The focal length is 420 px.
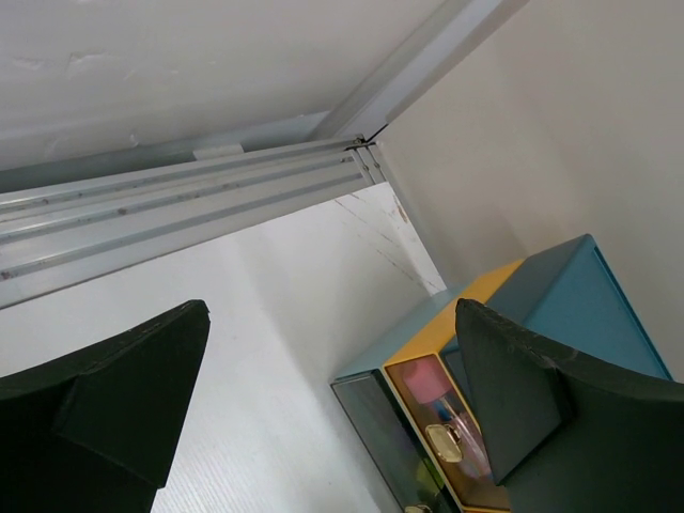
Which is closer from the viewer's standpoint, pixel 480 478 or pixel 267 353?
pixel 480 478

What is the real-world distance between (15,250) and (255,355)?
0.736ft

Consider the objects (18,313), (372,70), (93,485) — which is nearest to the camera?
(93,485)

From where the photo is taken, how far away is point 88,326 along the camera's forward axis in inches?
13.44

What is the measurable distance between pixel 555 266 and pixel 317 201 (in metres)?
0.302

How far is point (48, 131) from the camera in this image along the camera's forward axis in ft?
1.239

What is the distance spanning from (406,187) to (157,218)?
1.333 feet

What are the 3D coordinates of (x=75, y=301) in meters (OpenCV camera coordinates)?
(-0.223, 0.033, 0.343)

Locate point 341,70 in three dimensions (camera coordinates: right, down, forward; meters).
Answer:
(-0.005, -0.279, 0.603)

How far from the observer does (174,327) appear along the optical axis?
0.393ft

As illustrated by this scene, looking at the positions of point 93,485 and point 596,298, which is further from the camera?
point 596,298

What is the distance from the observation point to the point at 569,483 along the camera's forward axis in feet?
0.241

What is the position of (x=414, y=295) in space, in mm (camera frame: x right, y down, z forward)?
(99, 47, 603)

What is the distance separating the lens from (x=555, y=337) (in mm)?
329

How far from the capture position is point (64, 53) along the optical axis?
0.307 metres

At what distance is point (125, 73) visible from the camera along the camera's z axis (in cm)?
36.0

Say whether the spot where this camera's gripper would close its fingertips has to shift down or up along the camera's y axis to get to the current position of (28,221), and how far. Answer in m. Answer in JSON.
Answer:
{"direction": "up", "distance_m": 0.052}

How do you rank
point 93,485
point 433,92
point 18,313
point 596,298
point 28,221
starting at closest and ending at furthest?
point 93,485 → point 18,313 → point 28,221 → point 596,298 → point 433,92

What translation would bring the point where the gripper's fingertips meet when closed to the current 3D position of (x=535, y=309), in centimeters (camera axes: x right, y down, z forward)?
(15.7, 2.1, 18.0)

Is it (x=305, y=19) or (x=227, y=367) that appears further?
(x=305, y=19)

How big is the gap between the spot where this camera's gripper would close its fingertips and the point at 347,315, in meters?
0.368

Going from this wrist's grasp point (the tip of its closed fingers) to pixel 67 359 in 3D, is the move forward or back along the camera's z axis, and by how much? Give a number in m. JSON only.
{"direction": "back", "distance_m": 0.057}

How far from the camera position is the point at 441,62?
2.007 feet

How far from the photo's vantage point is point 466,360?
0.134 metres

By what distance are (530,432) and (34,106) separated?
1.388 ft

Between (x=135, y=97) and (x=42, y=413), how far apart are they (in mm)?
409

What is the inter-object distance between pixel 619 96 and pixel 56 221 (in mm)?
596
